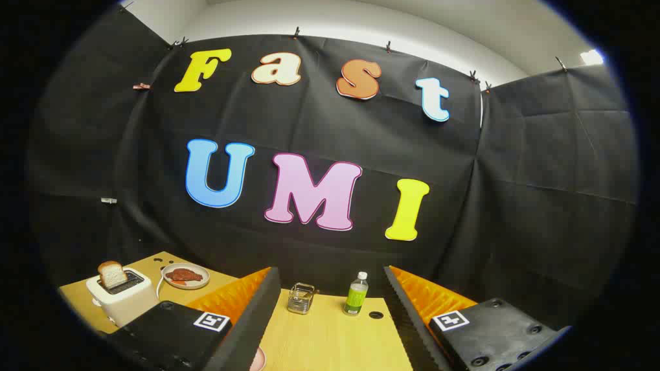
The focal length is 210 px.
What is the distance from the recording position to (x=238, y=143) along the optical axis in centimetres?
80.3

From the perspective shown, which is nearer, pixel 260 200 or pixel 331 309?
pixel 331 309

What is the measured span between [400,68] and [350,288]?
1.113 m

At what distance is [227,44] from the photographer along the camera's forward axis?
79.2 centimetres

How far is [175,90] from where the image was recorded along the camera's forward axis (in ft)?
2.566

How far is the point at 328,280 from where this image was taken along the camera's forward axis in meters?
0.830

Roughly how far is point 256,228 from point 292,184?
0.847 feet

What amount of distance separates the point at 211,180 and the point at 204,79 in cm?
59.2

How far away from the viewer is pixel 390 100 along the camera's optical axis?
2.776 ft

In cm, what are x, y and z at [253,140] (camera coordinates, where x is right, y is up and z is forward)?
(-31.1, 20.7, 80.6)

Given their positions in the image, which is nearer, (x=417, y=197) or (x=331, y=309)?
(x=331, y=309)

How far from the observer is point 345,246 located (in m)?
0.831

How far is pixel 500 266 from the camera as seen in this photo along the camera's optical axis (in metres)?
0.634

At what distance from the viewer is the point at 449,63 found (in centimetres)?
90.0

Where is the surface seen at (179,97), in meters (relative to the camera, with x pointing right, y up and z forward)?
(-0.770, 0.508, 0.783)

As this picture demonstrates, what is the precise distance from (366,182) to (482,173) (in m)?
0.611

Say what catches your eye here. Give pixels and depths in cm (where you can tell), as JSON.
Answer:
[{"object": "cream toaster", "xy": [121, 298]}, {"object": "wooden table", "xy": [330, 337], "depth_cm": 47.5}, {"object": "pink plate", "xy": [257, 360]}, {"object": "round plate", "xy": [186, 276], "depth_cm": 62.3}, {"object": "small metal wire holder", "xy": [301, 298]}, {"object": "white cap", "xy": [362, 276], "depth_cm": 62.7}]
